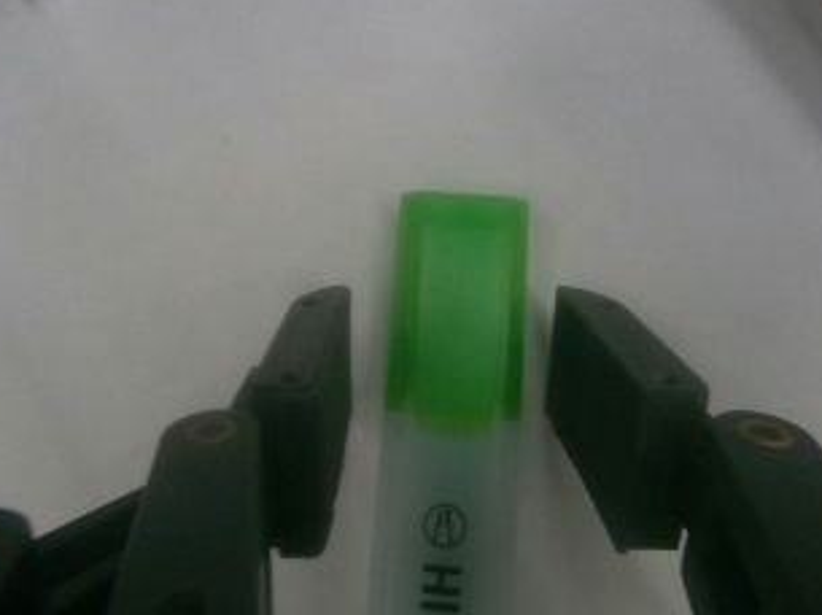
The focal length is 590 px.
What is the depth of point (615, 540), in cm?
7.5
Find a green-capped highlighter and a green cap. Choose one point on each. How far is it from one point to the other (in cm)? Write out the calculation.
Green-capped highlighter: at (448, 473), depth ≈ 10.0 cm
Green cap: at (459, 271), depth ≈ 10.4 cm
Gap in the image plane ≈ 3.5 cm
Depth gap = 10.4 − 10.0 = 0.4 cm
Straight-line distance = √(gap in the image plane² + depth gap²) = √(3.5² + 0.4²) = 3.5 cm
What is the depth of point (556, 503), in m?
0.110
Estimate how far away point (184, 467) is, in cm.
6.0
